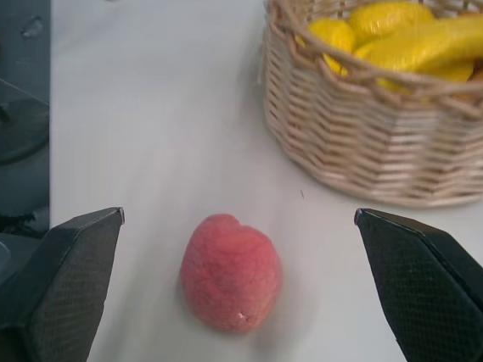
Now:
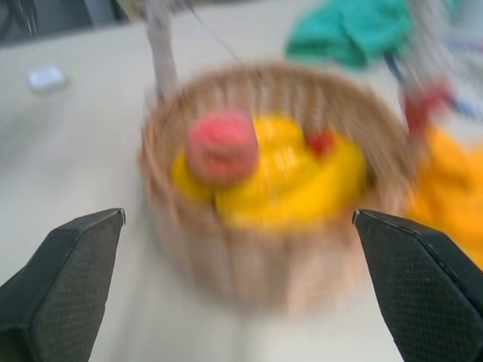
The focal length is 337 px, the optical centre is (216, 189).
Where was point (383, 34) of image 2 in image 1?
out of view
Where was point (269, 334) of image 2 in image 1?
hidden
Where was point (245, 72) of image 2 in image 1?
out of view
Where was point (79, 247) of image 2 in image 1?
on the gripper
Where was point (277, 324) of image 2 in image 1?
hidden
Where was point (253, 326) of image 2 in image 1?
hidden
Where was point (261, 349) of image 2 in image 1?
hidden
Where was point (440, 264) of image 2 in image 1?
on the gripper
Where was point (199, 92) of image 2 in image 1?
out of view
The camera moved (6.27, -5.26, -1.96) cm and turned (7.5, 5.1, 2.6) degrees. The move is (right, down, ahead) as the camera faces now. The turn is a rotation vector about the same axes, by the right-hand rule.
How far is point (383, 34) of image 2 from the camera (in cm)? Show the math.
Match in image 1: out of view, so can't triangulate
Depth by eye ≈ 49.9 cm
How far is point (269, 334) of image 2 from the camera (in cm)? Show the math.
Match in image 1: hidden, so can't triangulate
Depth by eye ≈ 23.5 cm
